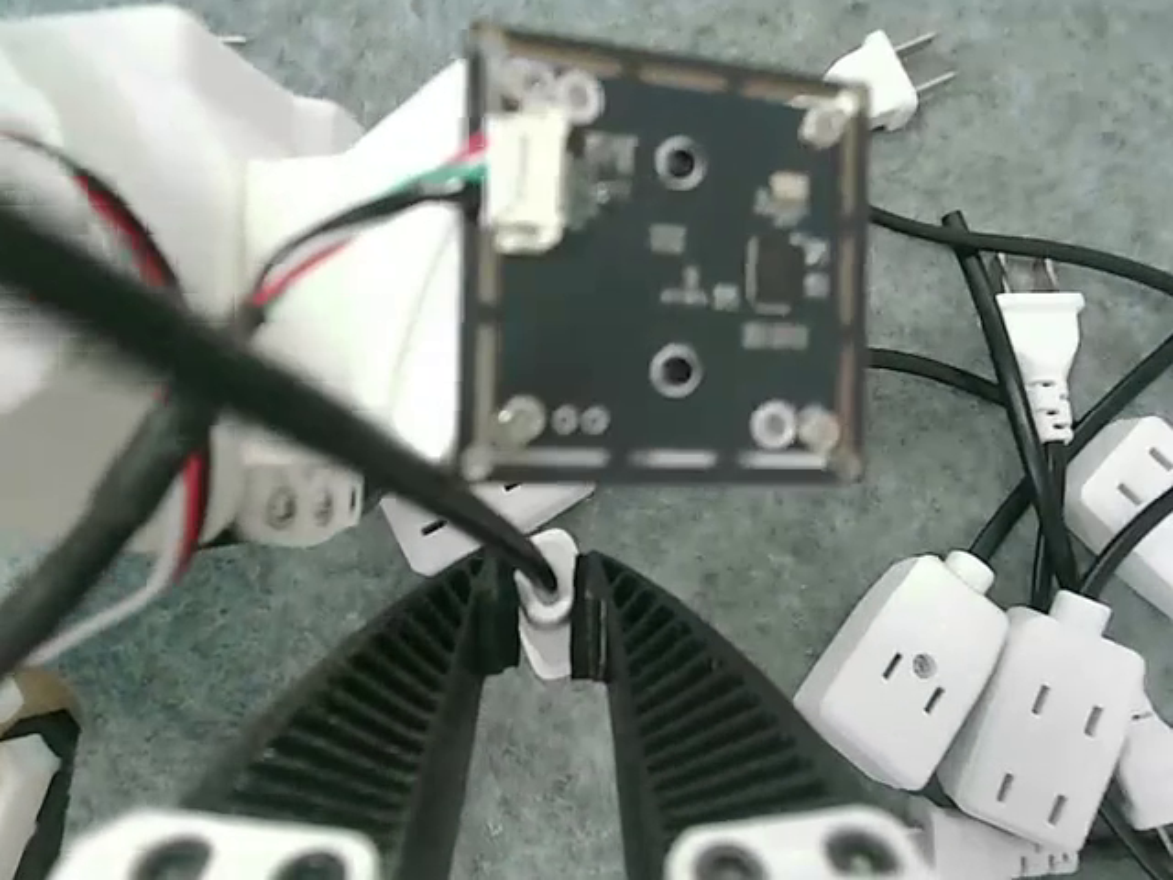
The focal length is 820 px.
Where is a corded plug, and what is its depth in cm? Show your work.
Pixel: (1041, 351)
Opposite edges: (1040, 292), (1040, 440)
Size in pixels = 440 − 292 = 148 px
Physical size ≈ 4.0 cm
Depth = focal length × physical size ÷ size in pixels = 820 × 4.0 ÷ 148 = 22.2 cm
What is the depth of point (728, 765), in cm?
8.8
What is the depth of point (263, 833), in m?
0.072
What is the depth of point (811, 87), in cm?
9.4
